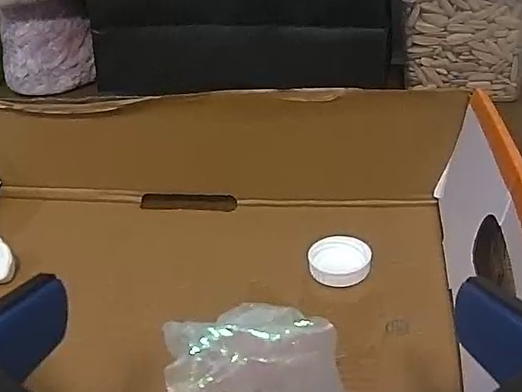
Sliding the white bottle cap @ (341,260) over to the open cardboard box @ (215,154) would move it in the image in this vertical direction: up.
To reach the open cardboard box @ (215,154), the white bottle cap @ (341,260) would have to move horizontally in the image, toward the left.
